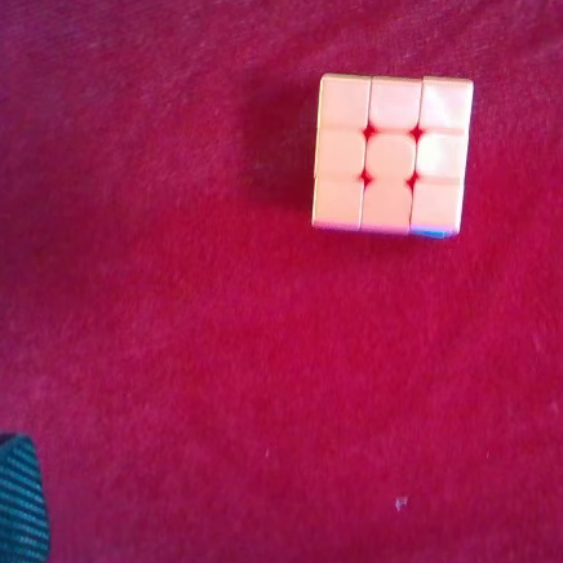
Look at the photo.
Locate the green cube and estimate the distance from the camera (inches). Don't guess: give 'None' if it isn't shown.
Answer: None
How much space is there between your fingertips and the cube? Round it. Don't guess: give 'None' if it isn't shown.
Answer: I estimate 7 inches.
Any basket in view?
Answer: no
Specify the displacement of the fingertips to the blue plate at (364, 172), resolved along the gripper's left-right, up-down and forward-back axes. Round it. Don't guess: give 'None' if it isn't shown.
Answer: None
